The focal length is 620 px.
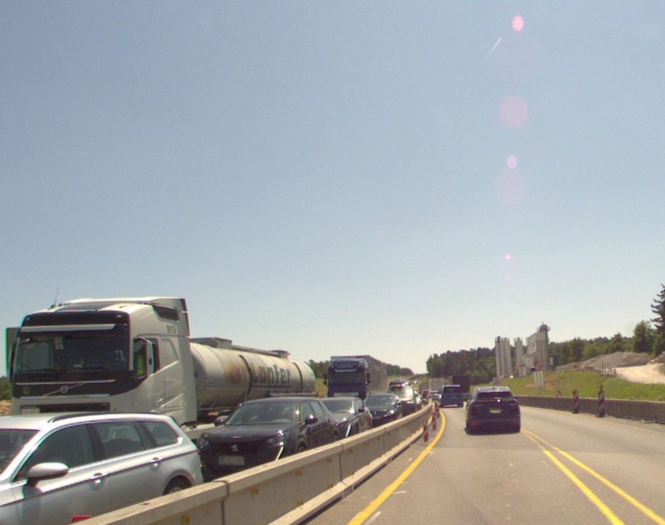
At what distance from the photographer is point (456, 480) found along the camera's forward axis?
9896mm

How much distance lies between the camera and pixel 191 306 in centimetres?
1626

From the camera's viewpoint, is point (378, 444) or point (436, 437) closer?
point (378, 444)

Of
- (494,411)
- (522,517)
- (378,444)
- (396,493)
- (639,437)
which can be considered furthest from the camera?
(494,411)

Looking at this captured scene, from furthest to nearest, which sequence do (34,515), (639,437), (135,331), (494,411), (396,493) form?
(494,411) > (639,437) > (135,331) > (396,493) > (34,515)

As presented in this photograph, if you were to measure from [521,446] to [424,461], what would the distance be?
3368mm

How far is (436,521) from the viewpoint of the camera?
681 centimetres

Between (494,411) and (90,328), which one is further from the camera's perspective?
(494,411)

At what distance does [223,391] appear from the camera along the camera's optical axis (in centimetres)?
1814

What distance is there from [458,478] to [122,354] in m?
9.19

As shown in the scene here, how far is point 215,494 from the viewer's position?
5380mm

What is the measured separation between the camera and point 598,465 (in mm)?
10369

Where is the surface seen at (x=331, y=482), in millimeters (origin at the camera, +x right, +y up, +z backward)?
(-30, -3094, -8816)

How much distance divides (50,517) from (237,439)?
5333 millimetres

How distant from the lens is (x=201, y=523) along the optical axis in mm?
5165

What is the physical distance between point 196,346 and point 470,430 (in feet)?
29.7

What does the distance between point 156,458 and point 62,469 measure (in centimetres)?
184

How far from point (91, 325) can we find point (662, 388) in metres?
46.9

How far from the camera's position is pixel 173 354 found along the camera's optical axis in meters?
15.2

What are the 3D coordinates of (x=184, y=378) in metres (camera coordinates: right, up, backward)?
(-3.26, -2.72, -15.47)

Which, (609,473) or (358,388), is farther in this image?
(358,388)

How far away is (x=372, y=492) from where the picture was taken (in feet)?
30.8

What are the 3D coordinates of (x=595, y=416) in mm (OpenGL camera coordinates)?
(12015, -6774, -26197)
